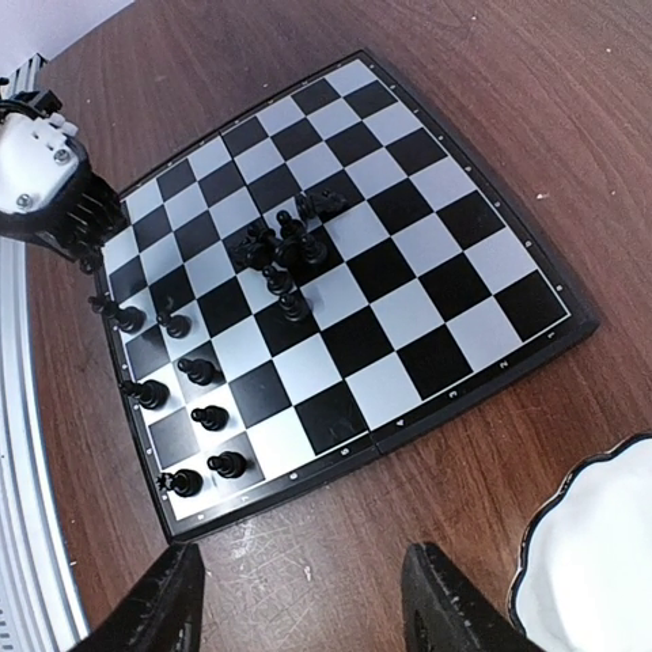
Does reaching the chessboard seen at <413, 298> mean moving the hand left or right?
The chessboard seen at <413, 298>? right.

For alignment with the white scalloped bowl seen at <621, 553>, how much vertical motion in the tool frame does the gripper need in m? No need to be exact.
Jog 0.09 m down.

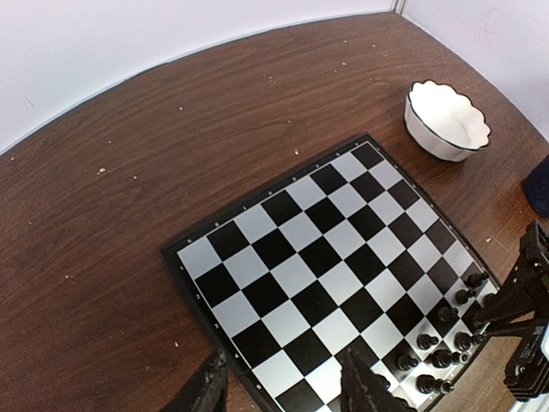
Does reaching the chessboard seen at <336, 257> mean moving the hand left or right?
The chessboard seen at <336, 257>? right.

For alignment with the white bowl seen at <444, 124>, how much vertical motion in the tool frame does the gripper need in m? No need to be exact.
Jog 0.06 m up.

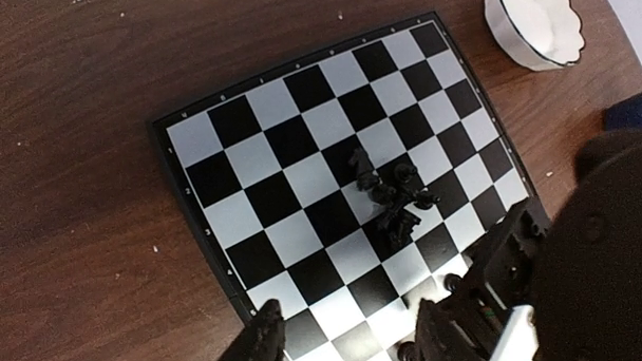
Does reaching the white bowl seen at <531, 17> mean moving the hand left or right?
The white bowl seen at <531, 17>? right.

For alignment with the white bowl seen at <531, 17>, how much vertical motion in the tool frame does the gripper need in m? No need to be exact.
Jog 0.06 m up.

